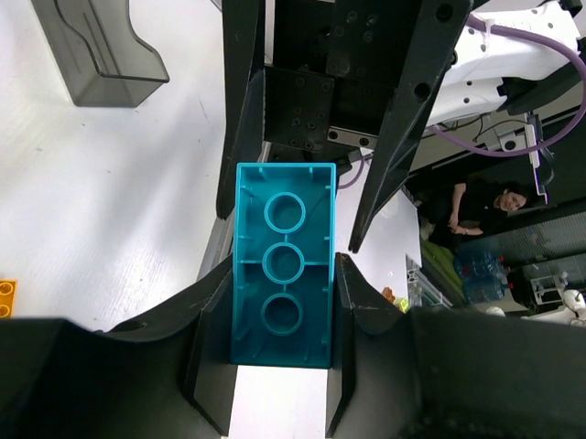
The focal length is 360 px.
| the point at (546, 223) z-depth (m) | 3.728 |
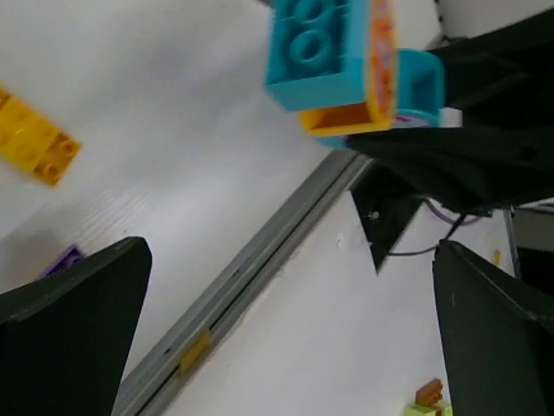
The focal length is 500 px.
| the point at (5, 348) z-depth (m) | 0.086 |
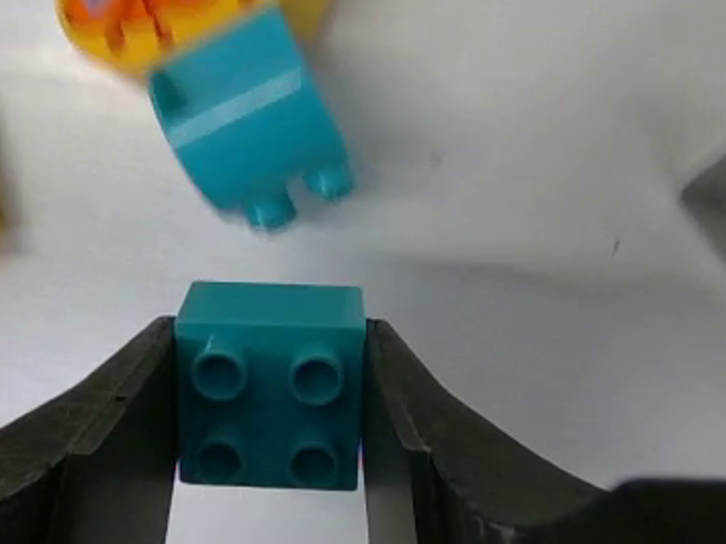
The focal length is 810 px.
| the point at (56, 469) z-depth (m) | 0.078 |
